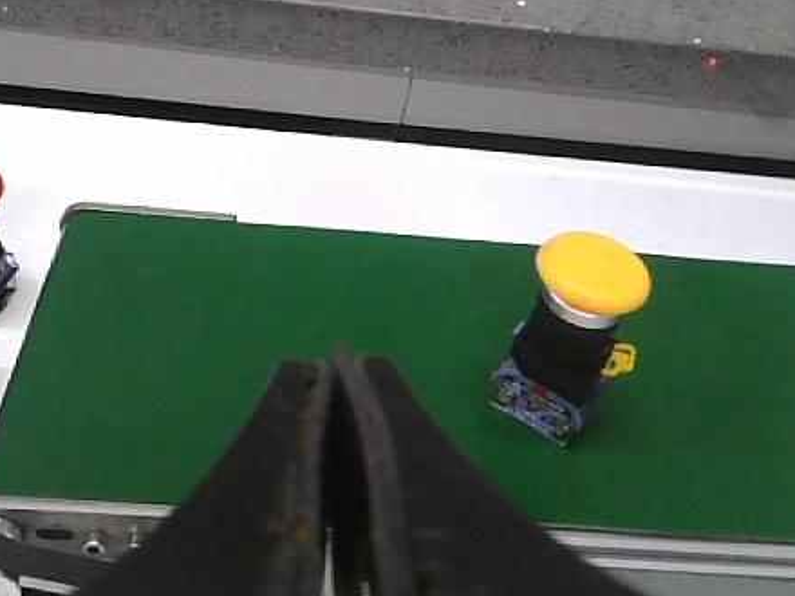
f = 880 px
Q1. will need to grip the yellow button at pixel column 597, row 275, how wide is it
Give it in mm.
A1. Around 38 millimeters, I'd say.

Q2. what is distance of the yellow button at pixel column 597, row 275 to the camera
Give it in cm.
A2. 30.3 centimeters.

